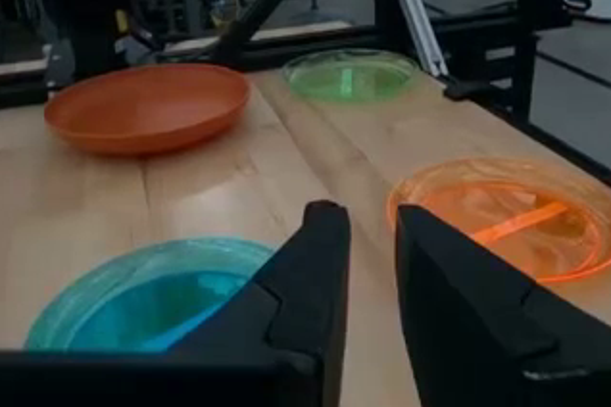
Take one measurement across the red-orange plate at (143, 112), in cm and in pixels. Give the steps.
True size ~ 19.0 cm
Opposite edges: (49, 122), (246, 98)
Size in pixels = sqrt((246 - 49)**2 + (122 - 98)**2) = 198 px
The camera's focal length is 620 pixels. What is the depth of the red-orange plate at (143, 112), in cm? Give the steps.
Depth = focal length * true size / size in pixels = 620 * 19.0 / 198 = 59.5 cm
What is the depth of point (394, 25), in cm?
80.5
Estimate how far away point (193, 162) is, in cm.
55.0
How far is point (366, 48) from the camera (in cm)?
82.2
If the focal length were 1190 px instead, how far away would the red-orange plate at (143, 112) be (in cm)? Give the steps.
Depth = focal length * true size / size in pixels = 1190 * 19.0 / 198 = 114.2 cm
